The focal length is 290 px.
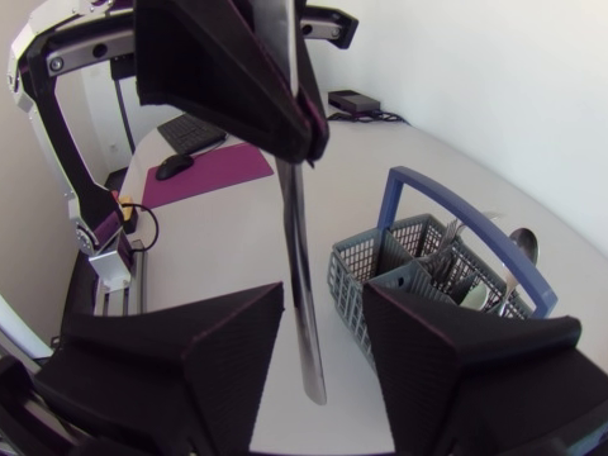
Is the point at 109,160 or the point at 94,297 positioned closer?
the point at 94,297

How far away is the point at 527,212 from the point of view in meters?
0.53

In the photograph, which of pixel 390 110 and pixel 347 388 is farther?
pixel 390 110

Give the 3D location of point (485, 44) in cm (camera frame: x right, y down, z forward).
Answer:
(48.5, -49.5, 54.7)

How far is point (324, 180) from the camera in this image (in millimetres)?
673

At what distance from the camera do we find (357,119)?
998 millimetres

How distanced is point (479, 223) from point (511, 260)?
4.0 cm

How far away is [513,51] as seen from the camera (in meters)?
0.48

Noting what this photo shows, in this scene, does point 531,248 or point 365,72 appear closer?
point 531,248

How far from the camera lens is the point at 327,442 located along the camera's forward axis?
254 mm

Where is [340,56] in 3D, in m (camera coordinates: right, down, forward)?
(0.168, -0.860, 1.255)

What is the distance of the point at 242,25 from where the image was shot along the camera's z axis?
0.224 feet

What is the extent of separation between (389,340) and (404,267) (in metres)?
0.23

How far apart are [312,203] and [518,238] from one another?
0.43 meters

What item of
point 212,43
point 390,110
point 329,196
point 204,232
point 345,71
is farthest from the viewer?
point 345,71

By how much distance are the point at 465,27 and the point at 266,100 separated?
87.3 centimetres

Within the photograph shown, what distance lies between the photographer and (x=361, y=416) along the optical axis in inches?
10.84

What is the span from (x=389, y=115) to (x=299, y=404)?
1011 millimetres

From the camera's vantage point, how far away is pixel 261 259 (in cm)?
48.6

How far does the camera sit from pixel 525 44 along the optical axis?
43.7 centimetres

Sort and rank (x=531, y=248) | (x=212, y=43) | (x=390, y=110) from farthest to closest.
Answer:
(x=390, y=110) > (x=531, y=248) > (x=212, y=43)

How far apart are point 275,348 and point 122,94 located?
2769 millimetres

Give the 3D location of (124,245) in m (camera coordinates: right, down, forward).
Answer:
(-0.300, 0.032, 0.414)
